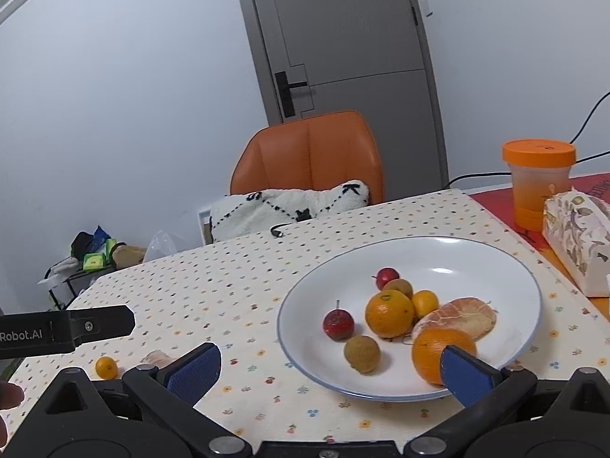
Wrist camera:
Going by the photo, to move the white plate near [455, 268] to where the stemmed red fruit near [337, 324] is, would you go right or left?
Left
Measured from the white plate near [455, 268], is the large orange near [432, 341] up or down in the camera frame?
Down
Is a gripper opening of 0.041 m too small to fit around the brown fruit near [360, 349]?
No
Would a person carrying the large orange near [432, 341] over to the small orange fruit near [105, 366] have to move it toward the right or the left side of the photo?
Left
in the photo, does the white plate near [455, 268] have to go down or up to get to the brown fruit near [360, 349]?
Down
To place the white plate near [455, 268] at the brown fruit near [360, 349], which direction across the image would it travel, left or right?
Left
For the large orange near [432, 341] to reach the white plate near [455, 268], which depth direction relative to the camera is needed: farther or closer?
Farther
